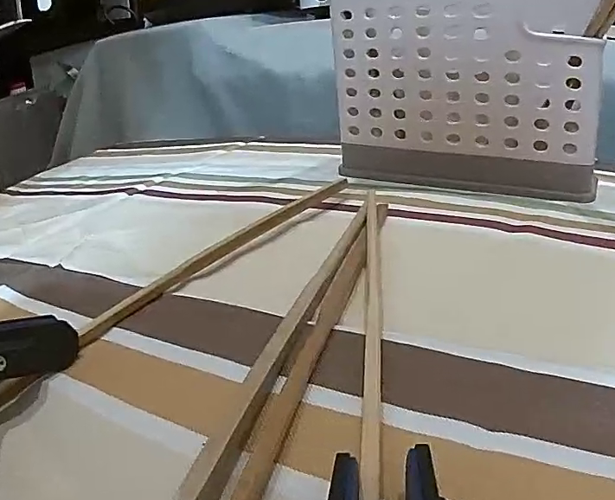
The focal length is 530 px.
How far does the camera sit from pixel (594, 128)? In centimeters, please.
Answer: 29.3 cm
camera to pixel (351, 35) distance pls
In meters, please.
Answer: 0.352 m
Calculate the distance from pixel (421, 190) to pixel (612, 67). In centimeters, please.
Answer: 31.2 cm
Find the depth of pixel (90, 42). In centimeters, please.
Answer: 107.8 cm
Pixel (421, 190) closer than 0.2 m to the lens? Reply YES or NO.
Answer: NO
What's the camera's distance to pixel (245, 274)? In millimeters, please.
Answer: 249 mm
